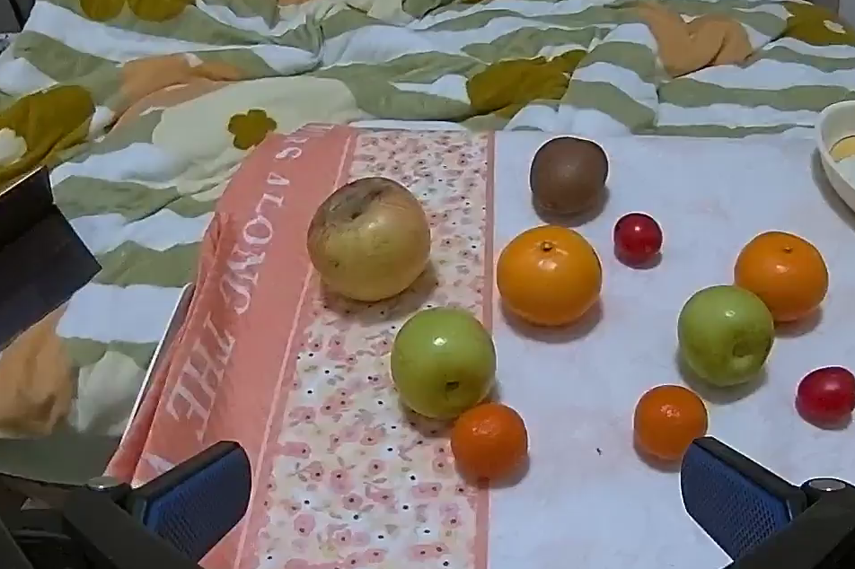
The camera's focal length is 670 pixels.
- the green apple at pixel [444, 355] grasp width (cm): 5.0
